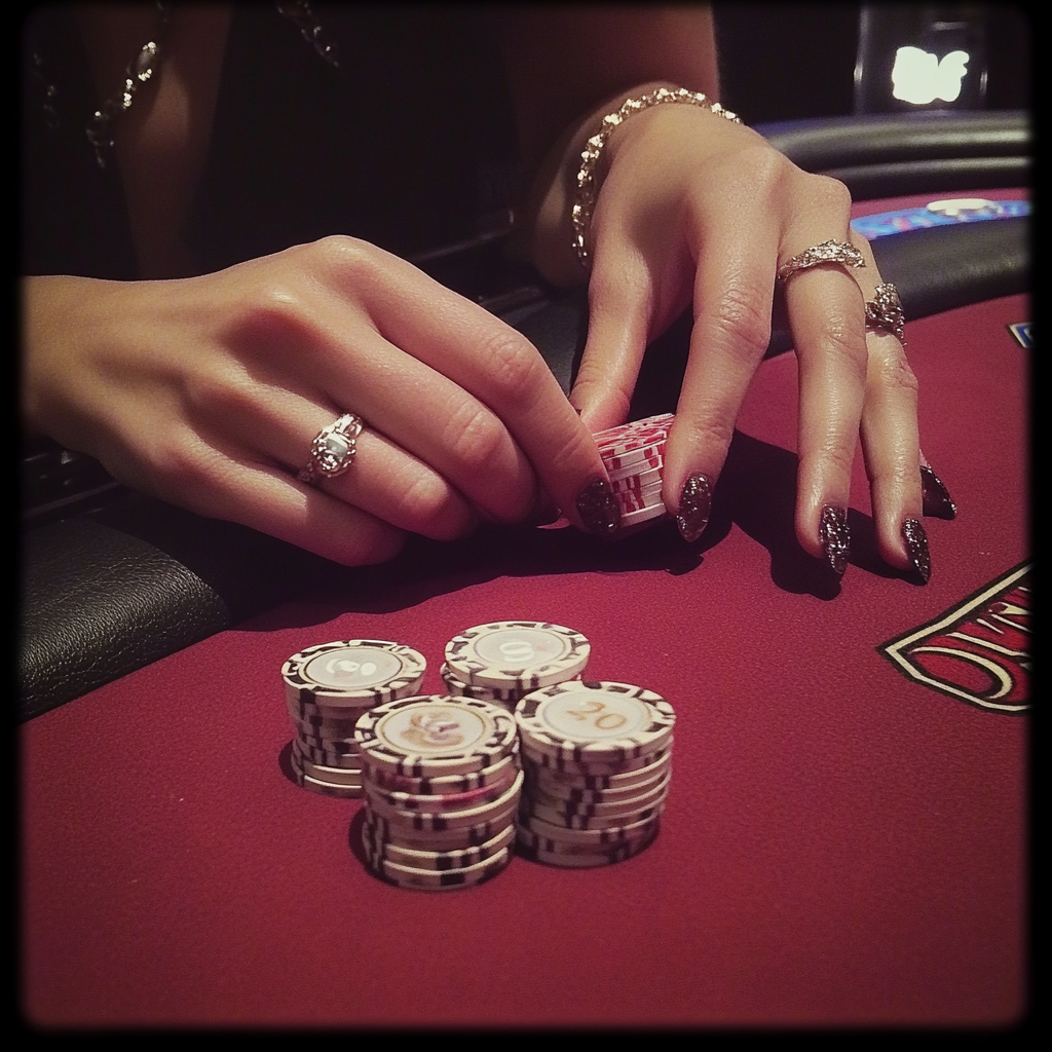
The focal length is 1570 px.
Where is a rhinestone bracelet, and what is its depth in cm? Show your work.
Location: (599, 144)
Edges: (573, 248), (681, 87)
Span in the image = √((681 - 573)² + (248 - 87)²) = 194 px
Physical span ≈ 6.2 cm
Distance = focal length × physical span / span in the image = 1570 × 6.2 / 194 = 50.2 cm
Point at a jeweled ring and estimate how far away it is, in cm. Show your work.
Location: (823, 257)
Edges: (779, 267), (860, 252)
Span in the image = √((860 - 779)² + (267 - 252)²) = 82 px
Physical span ≈ 2.1 cm
Distance = focal length × physical span / span in the image = 1570 × 2.1 / 82 = 40.2 cm
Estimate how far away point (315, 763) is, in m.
0.288
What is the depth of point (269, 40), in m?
0.493
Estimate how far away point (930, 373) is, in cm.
46.3
